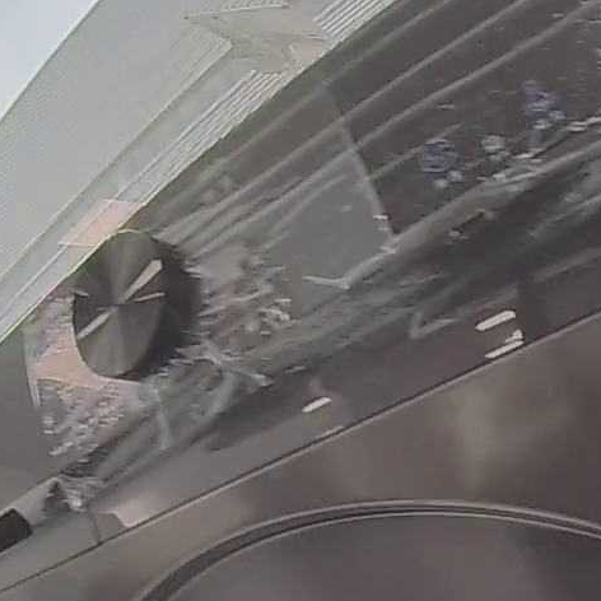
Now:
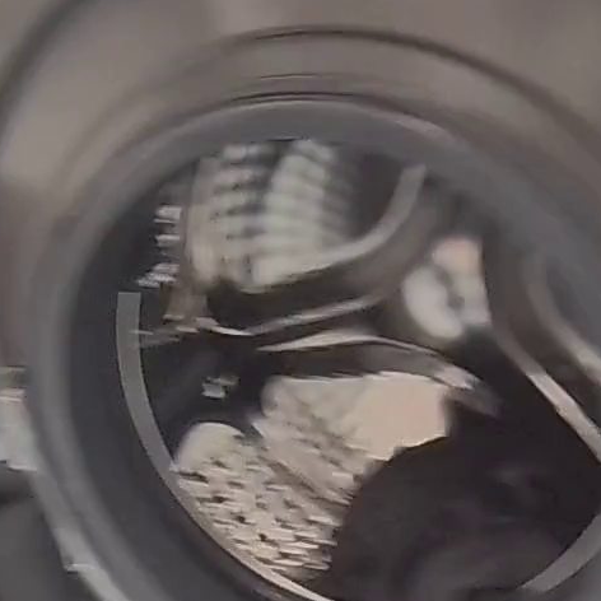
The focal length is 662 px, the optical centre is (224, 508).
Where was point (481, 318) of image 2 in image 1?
out of view
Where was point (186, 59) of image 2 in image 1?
out of view
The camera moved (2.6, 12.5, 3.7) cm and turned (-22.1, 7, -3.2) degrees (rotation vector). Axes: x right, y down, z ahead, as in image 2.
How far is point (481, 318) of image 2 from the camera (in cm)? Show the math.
Match in image 1: out of view, so can't triangulate
Depth ≈ 48.4 cm
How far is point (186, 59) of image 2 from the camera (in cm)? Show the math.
Match in image 1: out of view, so can't triangulate
Depth ≈ 23.0 cm
